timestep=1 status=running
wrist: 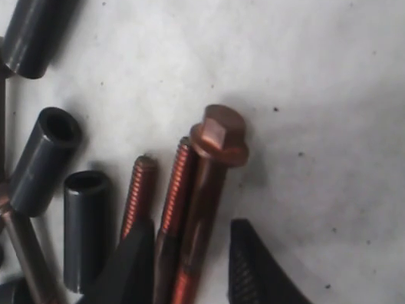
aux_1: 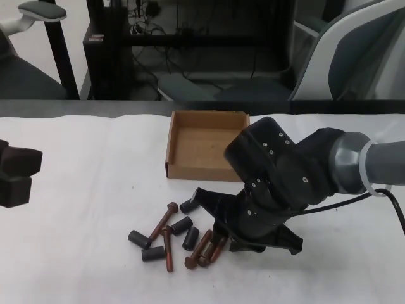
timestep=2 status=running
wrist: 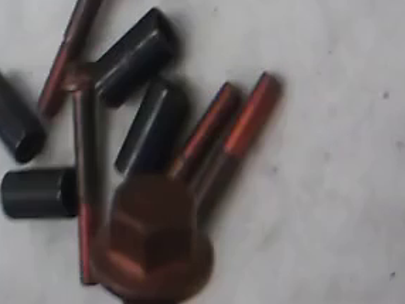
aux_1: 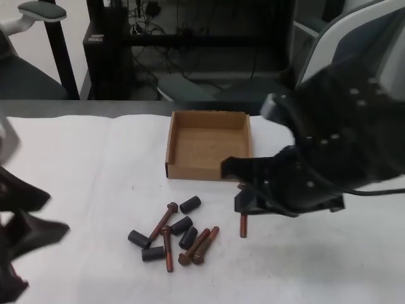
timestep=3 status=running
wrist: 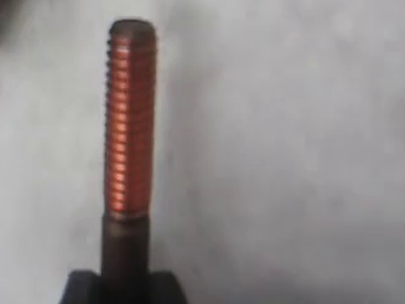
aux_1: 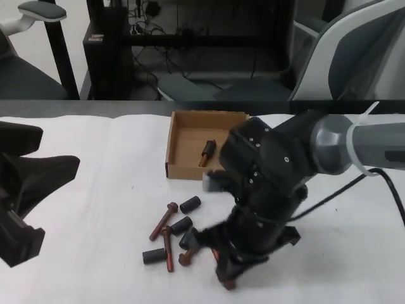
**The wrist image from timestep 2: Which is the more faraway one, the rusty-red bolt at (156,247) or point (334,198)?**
point (334,198)

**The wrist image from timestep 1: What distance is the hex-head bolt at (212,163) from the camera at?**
10.4 cm

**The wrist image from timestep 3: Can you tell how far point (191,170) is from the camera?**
12.1 cm

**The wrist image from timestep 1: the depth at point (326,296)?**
11.5 cm

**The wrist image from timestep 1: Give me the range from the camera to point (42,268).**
14.6 cm

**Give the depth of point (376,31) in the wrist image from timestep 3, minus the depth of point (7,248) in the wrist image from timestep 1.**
-5.7 cm

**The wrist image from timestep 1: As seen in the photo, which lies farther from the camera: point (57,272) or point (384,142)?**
point (57,272)

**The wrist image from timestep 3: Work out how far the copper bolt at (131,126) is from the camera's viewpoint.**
10.1 cm

